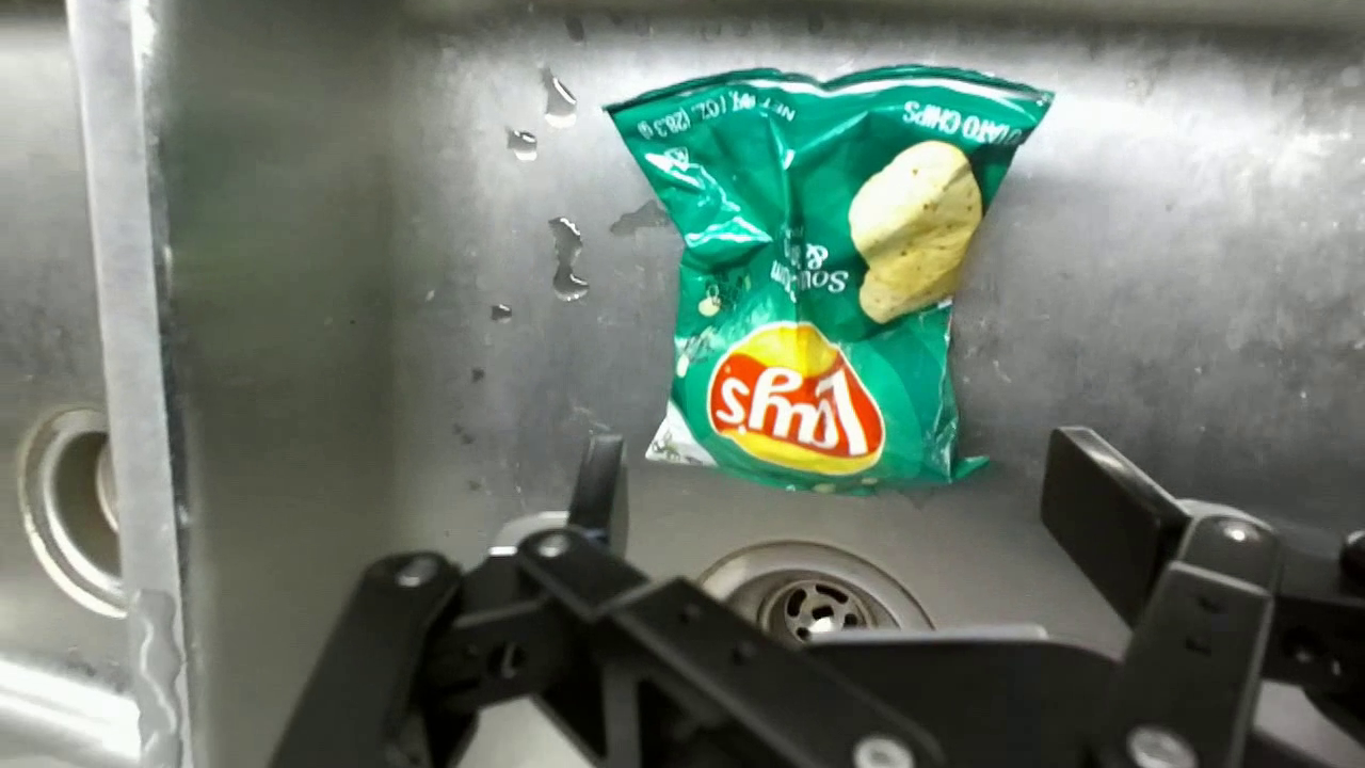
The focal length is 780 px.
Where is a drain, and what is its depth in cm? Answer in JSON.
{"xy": [816, 597], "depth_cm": 31.9}
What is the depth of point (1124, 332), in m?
0.26
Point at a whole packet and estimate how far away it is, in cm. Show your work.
Location: (789, 288)
Edges: (828, 80), (838, 491)
Span in pixels = √((838 - 828)² + (491 - 80)²) = 411 px
True span ≈ 12.9 cm
Depth = focal length × true span / span in pixels = 780 × 12.9 / 411 = 24.5 cm
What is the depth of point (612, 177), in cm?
30.0
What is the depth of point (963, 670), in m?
0.09
